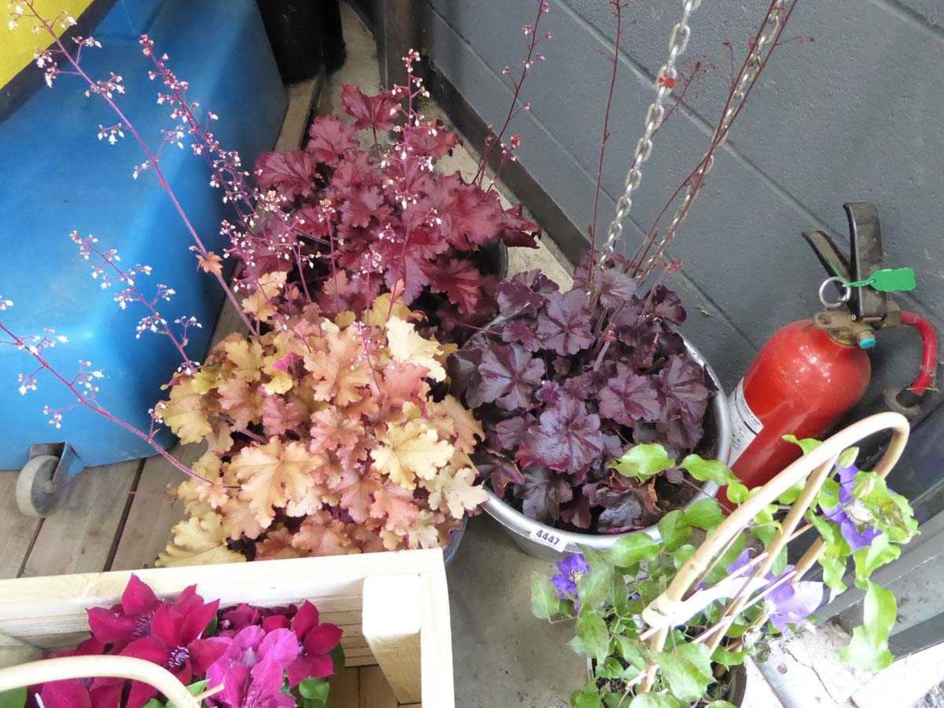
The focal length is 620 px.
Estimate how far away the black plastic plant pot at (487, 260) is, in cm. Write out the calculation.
Opposite edges: (470, 257), (508, 257)
Physical span ≈ 8.2 cm
Span in pixels = 508 − 470 = 38 px
Distance = focal length × physical span / span in pixels = 620 × 8.2 / 38 = 133.8 cm
